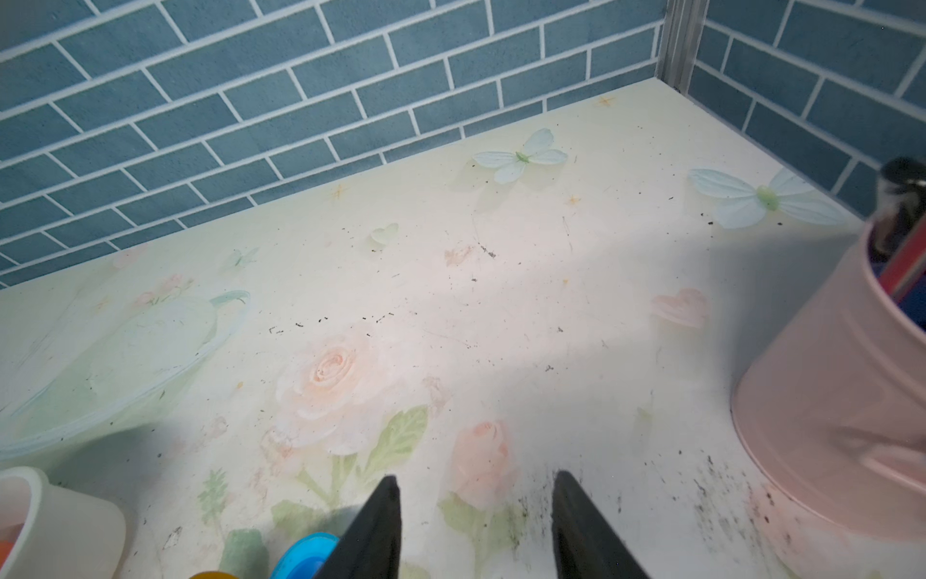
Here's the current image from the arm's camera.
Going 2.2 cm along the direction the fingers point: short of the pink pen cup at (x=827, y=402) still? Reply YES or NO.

YES.

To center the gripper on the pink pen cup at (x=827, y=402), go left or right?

right

